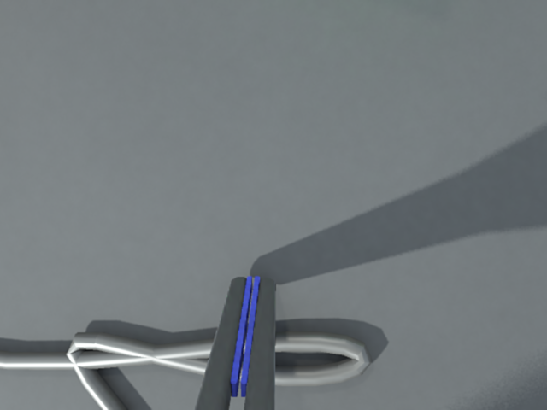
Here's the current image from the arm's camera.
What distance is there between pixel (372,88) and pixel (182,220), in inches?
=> 2.9 in
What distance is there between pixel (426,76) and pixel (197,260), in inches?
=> 3.6 in
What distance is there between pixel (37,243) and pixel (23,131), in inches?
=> 1.6 in
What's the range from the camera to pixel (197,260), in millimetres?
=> 143 mm
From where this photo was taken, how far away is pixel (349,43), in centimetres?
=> 12.9 cm
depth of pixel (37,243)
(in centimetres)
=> 15.7 cm
